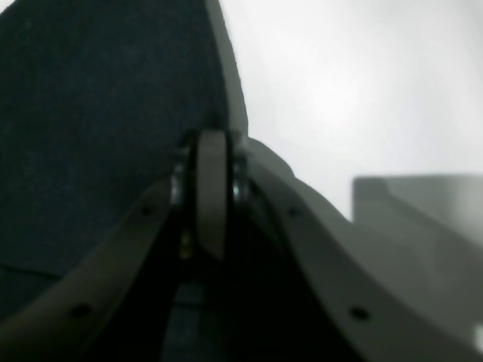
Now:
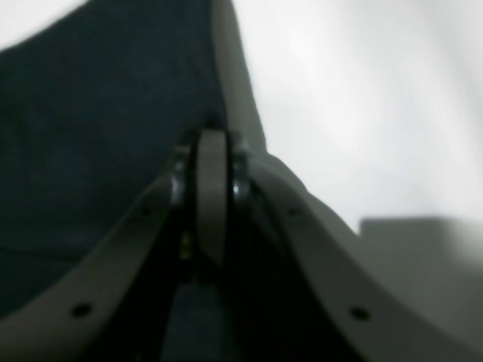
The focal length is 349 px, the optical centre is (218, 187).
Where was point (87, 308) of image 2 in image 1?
on the gripper
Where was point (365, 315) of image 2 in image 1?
on the gripper
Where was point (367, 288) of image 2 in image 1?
on the gripper
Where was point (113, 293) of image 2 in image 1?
on the gripper
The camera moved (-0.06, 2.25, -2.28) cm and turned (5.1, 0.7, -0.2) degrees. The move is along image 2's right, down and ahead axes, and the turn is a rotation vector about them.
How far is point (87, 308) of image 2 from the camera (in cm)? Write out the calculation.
In image 1: it moves with the camera, so can't triangulate
Depth ≈ 5.8 cm
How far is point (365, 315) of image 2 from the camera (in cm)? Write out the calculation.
In image 1: it moves with the camera, so can't triangulate
Depth ≈ 5.7 cm
